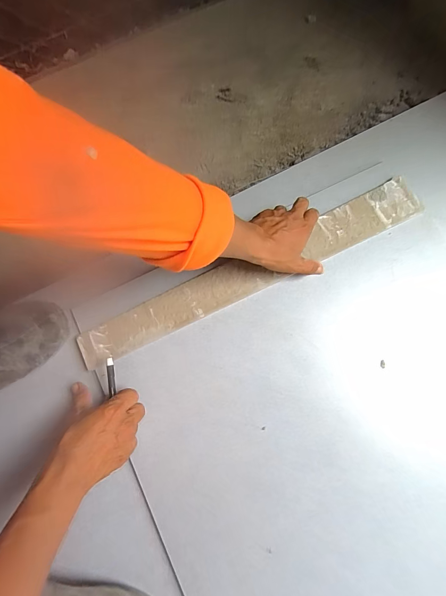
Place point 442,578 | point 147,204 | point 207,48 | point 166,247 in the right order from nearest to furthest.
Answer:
1. point 147,204
2. point 166,247
3. point 442,578
4. point 207,48

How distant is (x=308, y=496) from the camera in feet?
1.456

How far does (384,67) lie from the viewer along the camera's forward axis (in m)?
0.661

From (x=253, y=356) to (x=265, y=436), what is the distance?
11.6 centimetres

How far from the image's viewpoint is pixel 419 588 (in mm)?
421

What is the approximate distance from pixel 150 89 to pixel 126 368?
22.84 inches

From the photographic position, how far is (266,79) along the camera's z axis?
0.661 meters

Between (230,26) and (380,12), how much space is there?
32.4 centimetres

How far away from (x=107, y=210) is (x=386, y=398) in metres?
0.459

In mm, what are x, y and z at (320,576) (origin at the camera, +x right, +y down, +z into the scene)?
(132, 377, 426)

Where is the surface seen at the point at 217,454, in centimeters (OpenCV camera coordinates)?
(-0.7, 22.7, 45.6)

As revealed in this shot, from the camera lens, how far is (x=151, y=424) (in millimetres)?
464

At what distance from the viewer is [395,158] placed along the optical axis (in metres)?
0.562

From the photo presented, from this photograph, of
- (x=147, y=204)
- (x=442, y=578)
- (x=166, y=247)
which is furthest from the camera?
(x=442, y=578)

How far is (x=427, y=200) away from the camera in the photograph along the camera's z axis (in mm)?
550

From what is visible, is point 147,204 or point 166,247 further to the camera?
point 166,247

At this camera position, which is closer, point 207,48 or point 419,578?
point 419,578

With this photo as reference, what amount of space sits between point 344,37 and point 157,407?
844 millimetres

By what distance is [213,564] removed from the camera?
429mm

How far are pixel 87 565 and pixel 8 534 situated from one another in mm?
224

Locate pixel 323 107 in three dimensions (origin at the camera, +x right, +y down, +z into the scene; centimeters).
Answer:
(20.4, -38.7, 63.8)

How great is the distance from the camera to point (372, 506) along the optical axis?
1.426 feet

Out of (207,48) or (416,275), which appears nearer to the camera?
(416,275)
